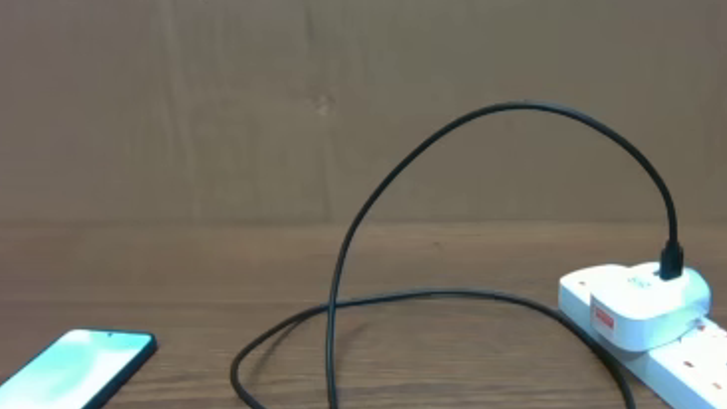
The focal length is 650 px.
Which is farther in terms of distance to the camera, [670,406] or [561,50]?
[561,50]

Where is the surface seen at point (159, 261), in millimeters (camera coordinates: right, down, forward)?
(-187, 53, 614)

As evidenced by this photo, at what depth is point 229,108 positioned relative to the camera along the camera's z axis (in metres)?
0.642

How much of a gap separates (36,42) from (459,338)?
50.3cm

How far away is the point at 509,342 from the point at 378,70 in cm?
28.6

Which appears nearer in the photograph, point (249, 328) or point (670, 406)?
point (670, 406)

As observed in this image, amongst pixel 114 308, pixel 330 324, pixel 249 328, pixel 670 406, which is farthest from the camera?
pixel 114 308

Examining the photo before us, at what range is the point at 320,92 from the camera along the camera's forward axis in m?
0.616

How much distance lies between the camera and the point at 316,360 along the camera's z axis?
1.432 feet

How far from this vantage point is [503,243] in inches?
22.51

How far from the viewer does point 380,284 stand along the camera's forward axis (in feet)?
1.716

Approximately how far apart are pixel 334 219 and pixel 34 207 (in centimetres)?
33.5

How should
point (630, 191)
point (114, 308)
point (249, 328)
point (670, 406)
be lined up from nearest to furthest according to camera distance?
point (670, 406), point (249, 328), point (114, 308), point (630, 191)

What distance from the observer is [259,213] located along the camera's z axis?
2.223 feet

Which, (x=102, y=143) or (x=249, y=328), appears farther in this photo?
(x=102, y=143)

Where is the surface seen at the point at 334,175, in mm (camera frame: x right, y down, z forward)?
(-27, -27, 643)

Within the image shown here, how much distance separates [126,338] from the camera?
47.4cm

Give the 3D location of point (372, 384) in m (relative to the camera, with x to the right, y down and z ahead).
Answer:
(0.006, 0.114, 0.403)

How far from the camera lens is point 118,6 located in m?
0.628

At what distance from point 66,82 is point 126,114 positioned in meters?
0.064

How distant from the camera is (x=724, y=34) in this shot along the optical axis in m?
0.519

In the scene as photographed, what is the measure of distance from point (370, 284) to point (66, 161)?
37.6 cm

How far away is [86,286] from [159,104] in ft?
0.627
